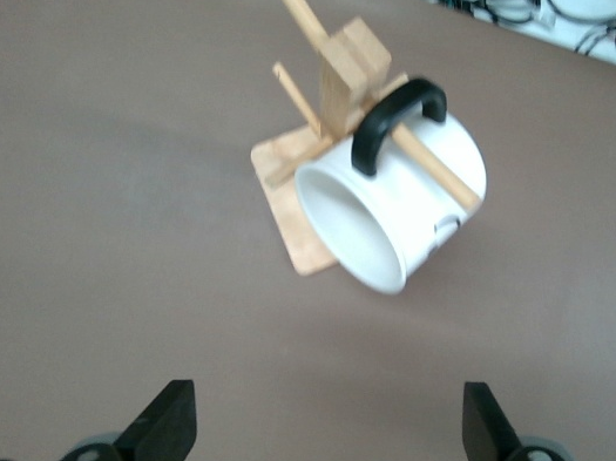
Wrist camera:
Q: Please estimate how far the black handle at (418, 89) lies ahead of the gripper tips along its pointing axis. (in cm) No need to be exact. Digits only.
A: 8
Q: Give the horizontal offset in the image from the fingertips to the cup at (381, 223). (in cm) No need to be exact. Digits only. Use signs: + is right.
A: 2
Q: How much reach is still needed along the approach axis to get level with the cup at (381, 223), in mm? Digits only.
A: 84
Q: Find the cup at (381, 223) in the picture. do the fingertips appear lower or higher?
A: lower
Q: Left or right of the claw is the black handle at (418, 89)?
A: right
